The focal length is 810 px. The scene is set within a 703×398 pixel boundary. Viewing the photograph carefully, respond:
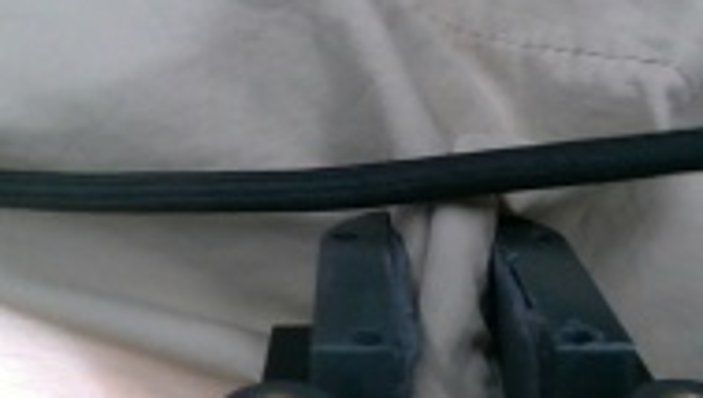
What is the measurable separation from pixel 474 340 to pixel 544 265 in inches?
0.46

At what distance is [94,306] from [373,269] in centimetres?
4.2

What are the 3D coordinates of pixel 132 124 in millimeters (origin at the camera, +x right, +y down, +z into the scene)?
(-30, -10, 113)

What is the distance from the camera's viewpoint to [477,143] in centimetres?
10.9

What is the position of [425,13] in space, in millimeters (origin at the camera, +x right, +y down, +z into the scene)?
(11, -28, 123)

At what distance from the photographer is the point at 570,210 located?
11.5cm

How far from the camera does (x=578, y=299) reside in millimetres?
82

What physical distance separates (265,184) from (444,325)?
1.02 inches

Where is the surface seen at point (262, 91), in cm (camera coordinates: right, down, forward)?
(-1.3, -1.5, 11.7)

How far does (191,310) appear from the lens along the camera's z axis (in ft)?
0.364

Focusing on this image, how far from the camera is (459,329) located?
9.1 centimetres

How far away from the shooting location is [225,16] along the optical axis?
0.391 feet

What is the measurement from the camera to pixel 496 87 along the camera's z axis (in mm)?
117

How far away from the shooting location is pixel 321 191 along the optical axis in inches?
3.68

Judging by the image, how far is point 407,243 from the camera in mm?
100
